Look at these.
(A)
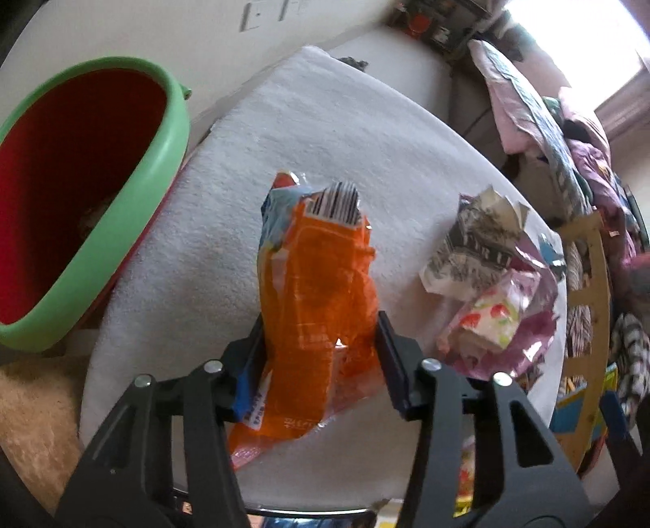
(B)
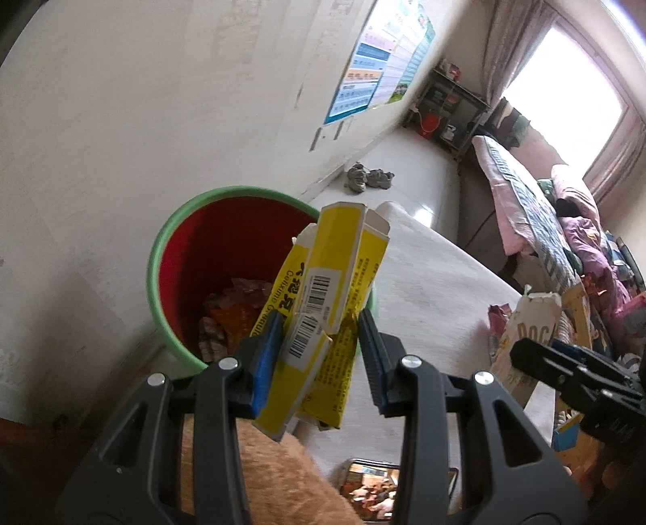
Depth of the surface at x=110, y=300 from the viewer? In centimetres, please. 30.1 centimeters
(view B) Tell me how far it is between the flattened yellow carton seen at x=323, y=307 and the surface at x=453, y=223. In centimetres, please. 149.2 centimeters
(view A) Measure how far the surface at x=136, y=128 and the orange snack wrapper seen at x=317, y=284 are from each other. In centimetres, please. 25.1 centimeters
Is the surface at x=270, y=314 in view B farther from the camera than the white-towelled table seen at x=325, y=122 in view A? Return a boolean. false
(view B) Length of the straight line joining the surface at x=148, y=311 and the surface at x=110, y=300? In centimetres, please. 13.0 centimeters
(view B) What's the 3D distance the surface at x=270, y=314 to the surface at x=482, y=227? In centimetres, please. 114.2 centimeters
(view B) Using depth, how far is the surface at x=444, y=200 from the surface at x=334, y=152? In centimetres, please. 93.9 centimeters
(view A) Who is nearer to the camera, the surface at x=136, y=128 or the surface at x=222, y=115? the surface at x=136, y=128
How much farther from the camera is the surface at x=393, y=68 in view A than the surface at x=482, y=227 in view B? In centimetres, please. 14.5 centimeters
